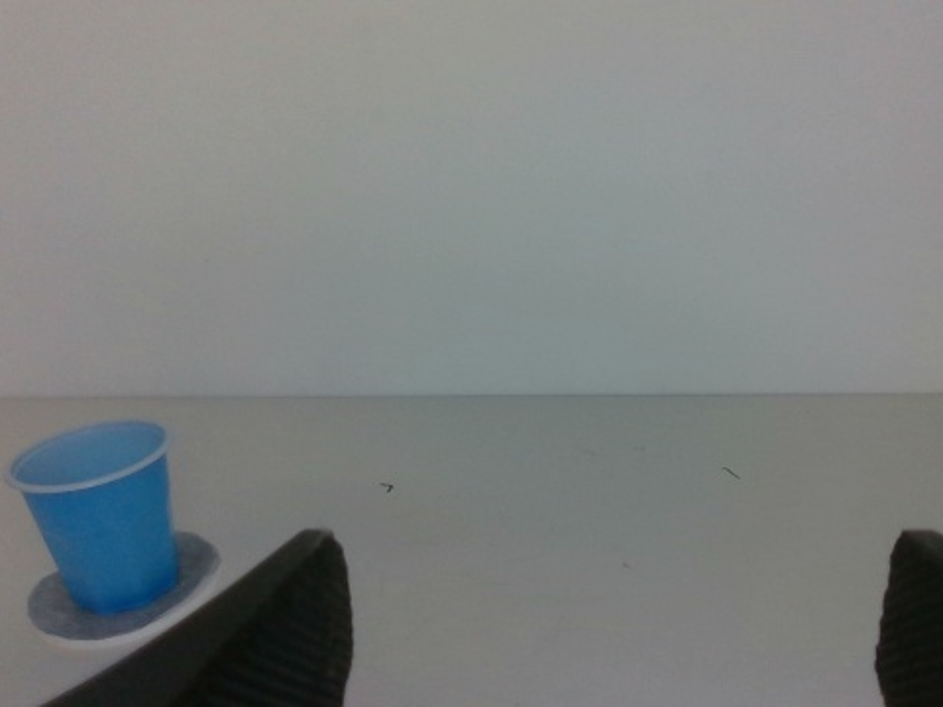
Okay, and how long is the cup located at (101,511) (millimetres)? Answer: 92
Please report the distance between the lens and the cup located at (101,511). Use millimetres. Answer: 402
